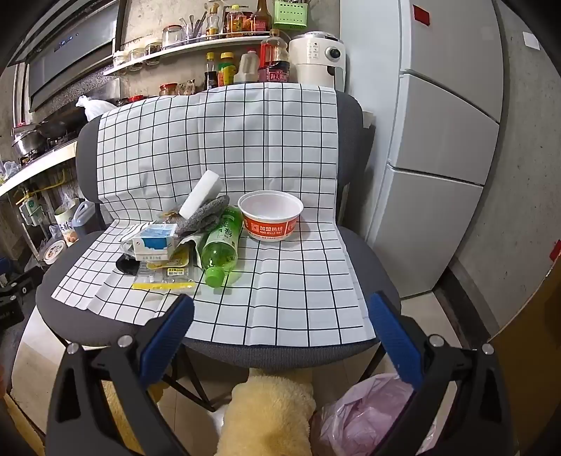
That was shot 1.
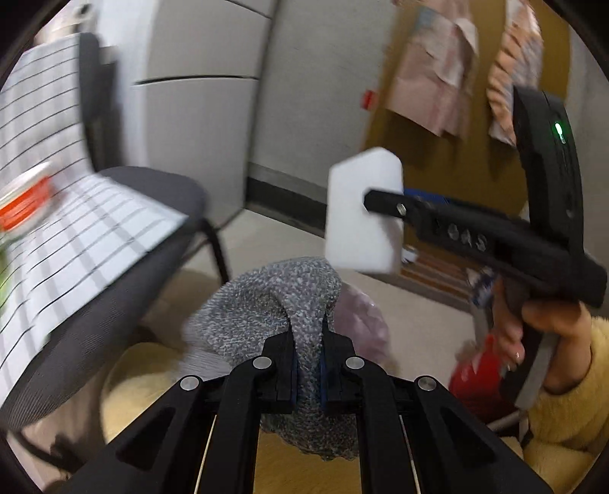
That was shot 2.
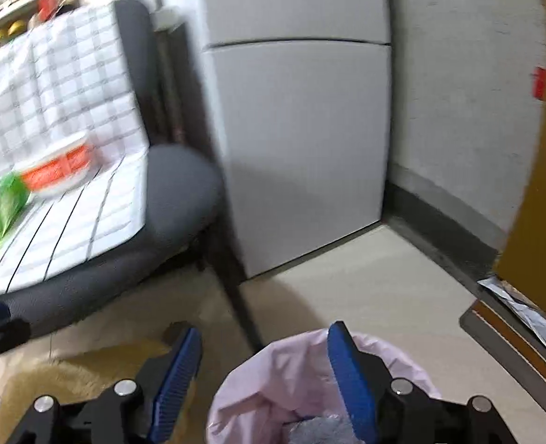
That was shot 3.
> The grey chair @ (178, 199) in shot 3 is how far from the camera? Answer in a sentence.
The grey chair @ (178, 199) in shot 3 sits about 25.6 cm away.
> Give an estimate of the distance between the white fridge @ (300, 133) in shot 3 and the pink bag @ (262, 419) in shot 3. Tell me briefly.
57.6 cm or so.
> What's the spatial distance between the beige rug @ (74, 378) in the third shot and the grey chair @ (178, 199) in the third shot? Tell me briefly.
Approximately 20.3 cm.
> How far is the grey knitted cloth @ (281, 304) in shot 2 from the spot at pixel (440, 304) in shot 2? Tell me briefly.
Roughly 95.7 cm in a straight line.
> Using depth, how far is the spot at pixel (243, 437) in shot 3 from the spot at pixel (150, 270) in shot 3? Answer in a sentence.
It comes to 22.0 cm.
